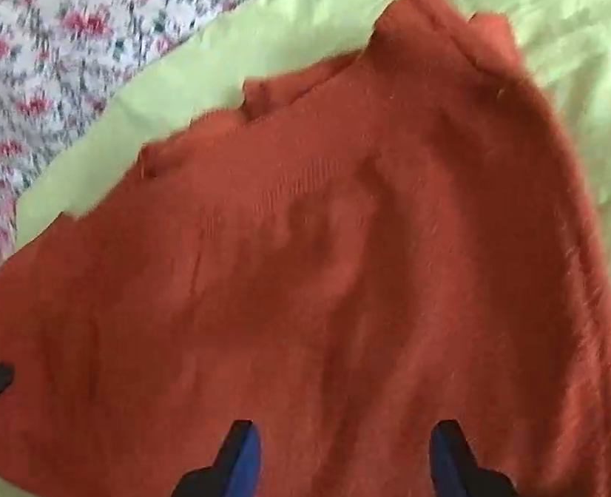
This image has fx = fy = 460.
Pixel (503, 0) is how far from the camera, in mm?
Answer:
From where the picture was taken, pixel (503, 0) is about 212mm away.
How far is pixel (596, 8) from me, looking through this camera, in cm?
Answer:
Seen from the camera, pixel (596, 8) lies at a depth of 17.4cm.
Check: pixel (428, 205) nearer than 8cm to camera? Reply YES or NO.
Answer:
NO
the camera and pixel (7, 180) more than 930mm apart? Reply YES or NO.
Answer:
NO
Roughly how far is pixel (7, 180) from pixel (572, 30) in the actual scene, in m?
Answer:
The segment joining pixel (7, 180) and pixel (572, 30) has a length of 0.798m.
